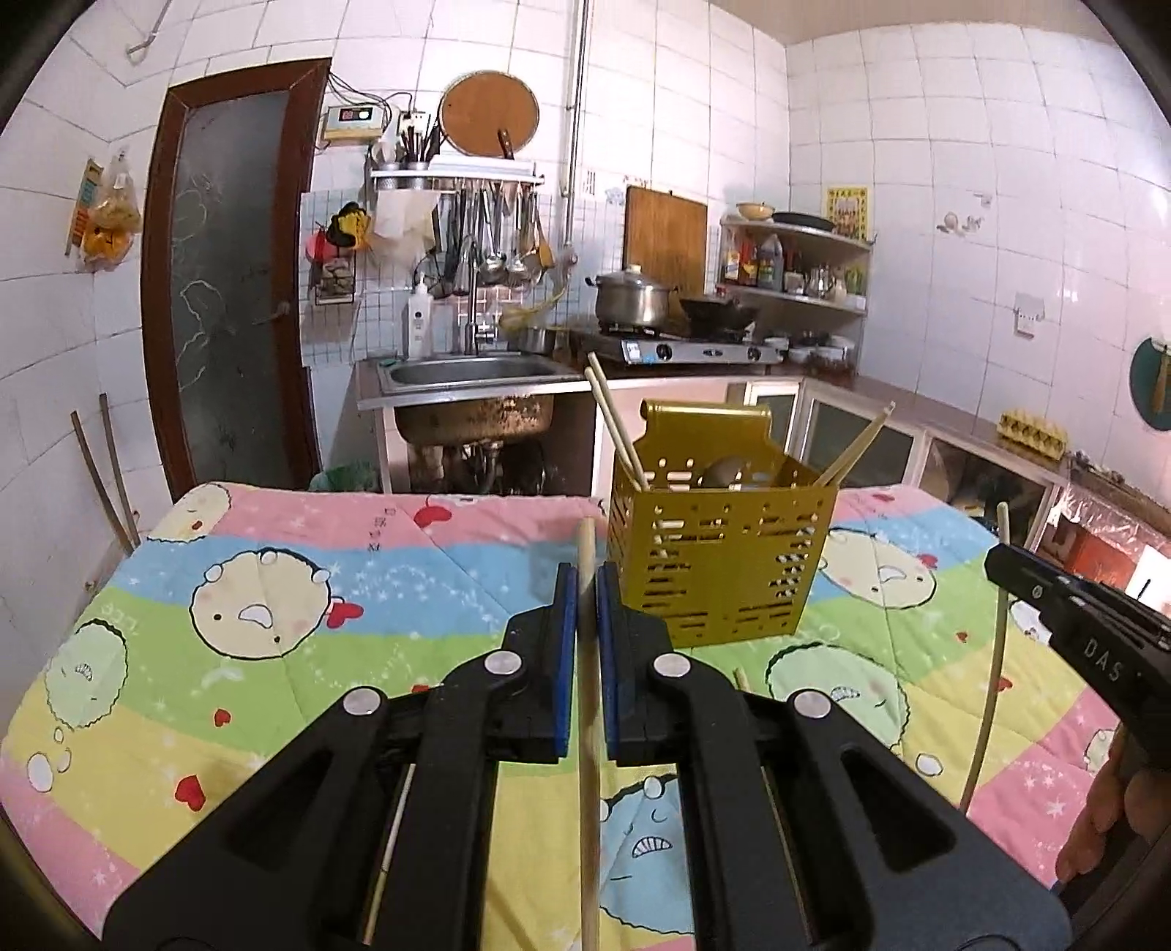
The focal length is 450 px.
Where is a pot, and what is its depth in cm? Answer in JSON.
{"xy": [631, 298], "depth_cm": 134.1}
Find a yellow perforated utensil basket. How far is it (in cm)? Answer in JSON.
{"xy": [725, 562], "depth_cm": 28.7}
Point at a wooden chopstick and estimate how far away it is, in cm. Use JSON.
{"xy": [855, 450], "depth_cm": 25.8}
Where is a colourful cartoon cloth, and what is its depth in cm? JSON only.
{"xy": [262, 602], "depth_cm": 29.2}
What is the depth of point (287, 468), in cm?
136.1
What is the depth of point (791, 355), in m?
1.91
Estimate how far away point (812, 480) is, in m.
0.31
